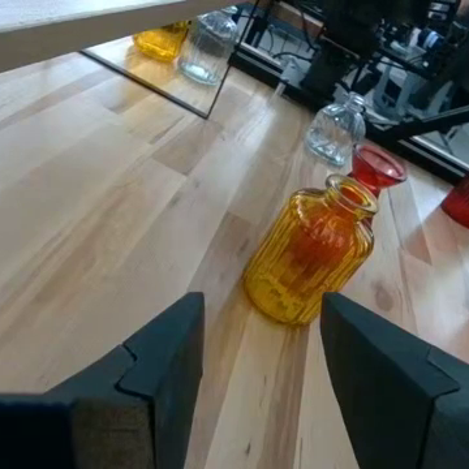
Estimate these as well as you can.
Estimate where the amber vase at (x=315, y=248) is relative to the camera in 3D, returning x, y, z in inches with axes x right, y down, z forward. Answer: (2.0, 0.2, 9.8)
